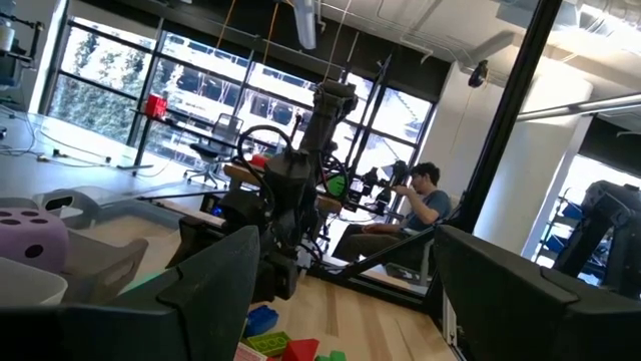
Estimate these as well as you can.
Prompt: Which direction should a lid resting on the purple die seen at <34, 236> be shifted in the image to cover the green brick seen at <267, 344> instead, left or right?
Response: right

Prompt: If someone pokes the left side of the green brick seen at <267, 344> from the camera's perspective, does it slide closer or farther with respect to the purple die seen at <34, 236>?
Response: farther

